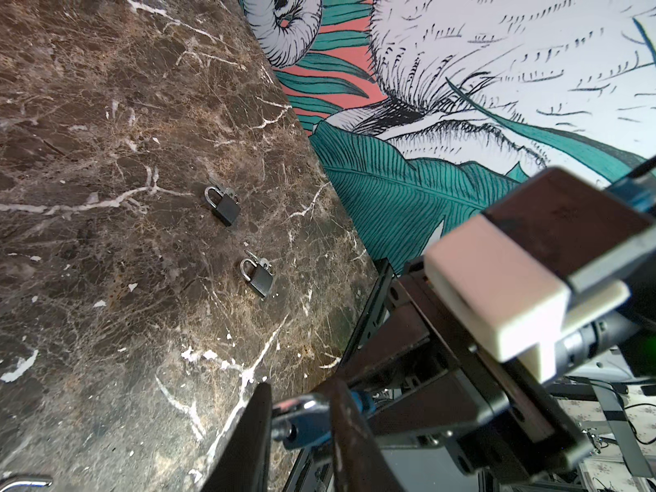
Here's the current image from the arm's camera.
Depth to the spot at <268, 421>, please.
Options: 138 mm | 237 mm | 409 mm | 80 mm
80 mm
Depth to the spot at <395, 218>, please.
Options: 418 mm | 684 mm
684 mm
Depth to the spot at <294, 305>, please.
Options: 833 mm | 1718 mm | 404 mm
404 mm
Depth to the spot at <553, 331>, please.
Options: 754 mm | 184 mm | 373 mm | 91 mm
91 mm
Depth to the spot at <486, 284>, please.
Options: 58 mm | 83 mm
83 mm
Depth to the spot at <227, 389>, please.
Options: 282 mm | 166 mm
282 mm
